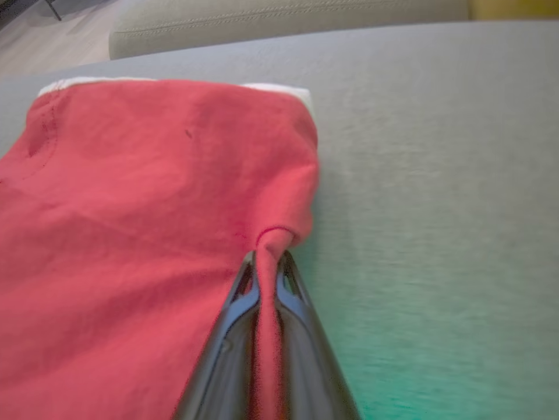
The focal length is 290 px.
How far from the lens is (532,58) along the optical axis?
19.1 cm

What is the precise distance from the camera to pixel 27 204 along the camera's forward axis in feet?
0.391

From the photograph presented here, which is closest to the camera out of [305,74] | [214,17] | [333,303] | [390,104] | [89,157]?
[333,303]

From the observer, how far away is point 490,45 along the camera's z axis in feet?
0.673

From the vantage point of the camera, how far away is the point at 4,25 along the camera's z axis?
6.004 ft

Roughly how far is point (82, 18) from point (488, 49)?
81.89 inches

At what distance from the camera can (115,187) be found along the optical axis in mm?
121

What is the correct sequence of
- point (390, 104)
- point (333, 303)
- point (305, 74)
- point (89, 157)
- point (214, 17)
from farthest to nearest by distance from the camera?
point (214, 17)
point (305, 74)
point (390, 104)
point (89, 157)
point (333, 303)

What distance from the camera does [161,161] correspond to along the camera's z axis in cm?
12.4

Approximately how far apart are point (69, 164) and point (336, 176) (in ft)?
0.425

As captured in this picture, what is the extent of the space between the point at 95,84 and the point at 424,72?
19.3 centimetres

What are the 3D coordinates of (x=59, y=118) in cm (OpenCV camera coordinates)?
(-11.0, -4.6, 13.9)

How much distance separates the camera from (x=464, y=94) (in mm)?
174

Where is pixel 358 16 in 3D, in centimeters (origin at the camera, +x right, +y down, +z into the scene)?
(10.2, -25.1, 39.5)

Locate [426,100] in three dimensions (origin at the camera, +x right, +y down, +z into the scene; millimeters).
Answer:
(85, -63, 175)

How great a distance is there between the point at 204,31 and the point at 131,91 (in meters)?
0.360

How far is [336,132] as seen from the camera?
0.169 meters

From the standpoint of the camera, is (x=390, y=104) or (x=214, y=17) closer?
(x=390, y=104)

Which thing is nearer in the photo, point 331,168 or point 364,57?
point 331,168

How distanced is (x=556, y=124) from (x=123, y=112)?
0.215m

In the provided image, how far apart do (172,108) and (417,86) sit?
145 millimetres

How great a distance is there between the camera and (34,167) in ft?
0.432
